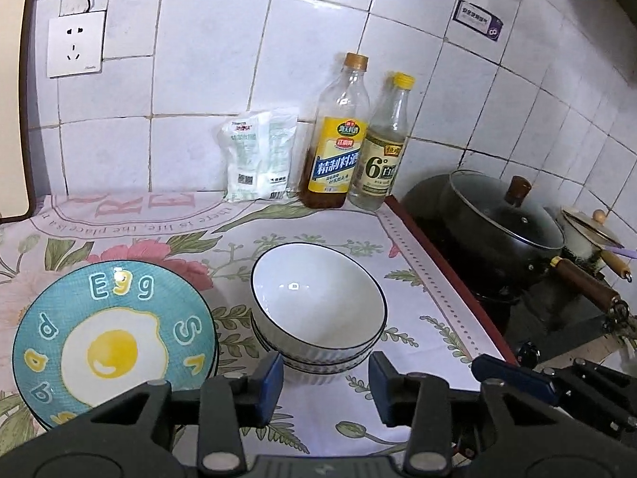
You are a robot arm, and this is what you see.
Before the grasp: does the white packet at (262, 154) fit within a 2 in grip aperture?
Nope
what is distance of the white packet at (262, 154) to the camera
20 in
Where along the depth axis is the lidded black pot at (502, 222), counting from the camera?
20 in
